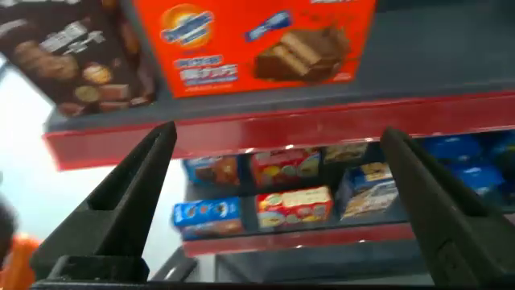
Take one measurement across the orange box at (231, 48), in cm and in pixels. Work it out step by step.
Physical size ≈ 12.3 cm
Edges: (154, 48), (363, 48)
Size in the image = 363 - 154 = 209 px
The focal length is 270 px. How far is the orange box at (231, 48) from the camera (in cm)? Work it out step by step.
Distance = focal length * physical size / size in the image = 270 * 12.3 / 209 = 15.9 cm
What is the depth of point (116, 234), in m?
0.075
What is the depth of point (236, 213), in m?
0.429
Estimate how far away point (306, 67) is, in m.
0.169
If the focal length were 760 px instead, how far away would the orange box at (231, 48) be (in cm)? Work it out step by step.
Distance = focal length * physical size / size in the image = 760 * 12.3 / 209 = 44.7 cm
